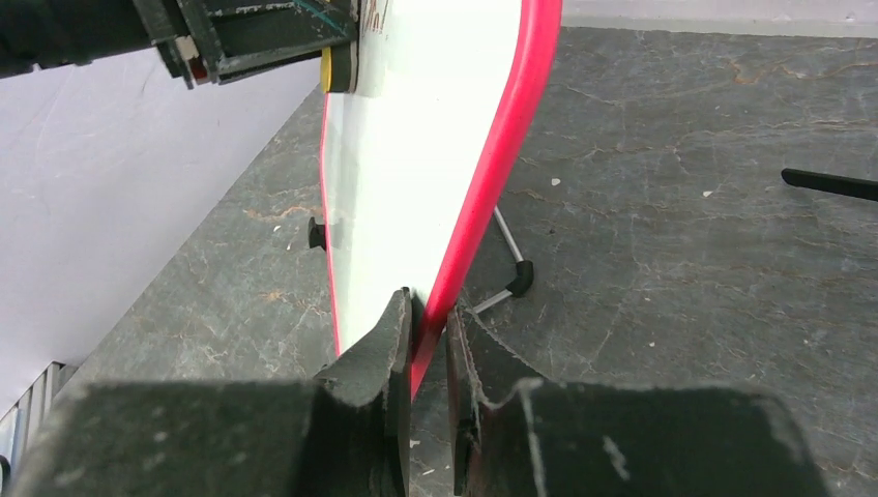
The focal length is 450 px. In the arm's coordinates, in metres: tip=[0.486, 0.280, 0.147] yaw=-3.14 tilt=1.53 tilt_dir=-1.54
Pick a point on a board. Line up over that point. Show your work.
Board: at (425, 132)
Spot straight below the gripper: (431, 300)
Error right in the picture: about 0.018 m
Error up in the picture: about 0.037 m
Picture right, in the arm's axes = (cos(yaw), sin(yaw)) = (cos(-3.14), sin(-3.14)) = (-1.000, -0.002)
Picture up, in the arm's axes = (-sin(yaw), cos(yaw)) = (0.002, -1.000)
Move = error right * picture right + error up * picture up = 0.018 * (-1.000, -0.002) + 0.037 * (0.002, -1.000) = (-0.018, -0.037) m
Target = tip + move = (0.486, 0.280) + (-0.018, -0.037) = (0.468, 0.243) m
Distance to move = sqrt((-0.018)^2 + (-0.037)^2) = 0.041 m
Lined up to begin with (within 0.02 m)? 0.041 >= 0.02, so no
